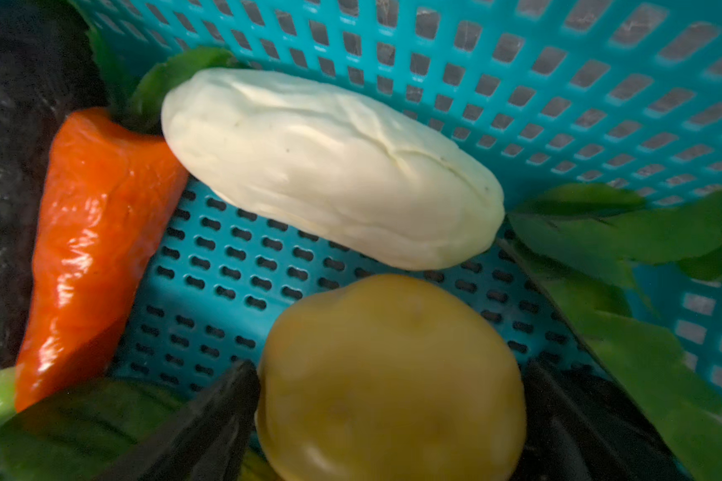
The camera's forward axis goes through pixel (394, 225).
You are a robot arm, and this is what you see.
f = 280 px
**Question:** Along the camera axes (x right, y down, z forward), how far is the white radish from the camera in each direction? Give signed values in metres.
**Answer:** (-0.019, -0.015, 0.086)

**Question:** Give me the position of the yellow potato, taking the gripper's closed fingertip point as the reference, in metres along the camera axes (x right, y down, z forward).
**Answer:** (0.000, -0.013, -0.011)

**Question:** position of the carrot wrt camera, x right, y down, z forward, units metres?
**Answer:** (-0.106, 0.001, 0.099)

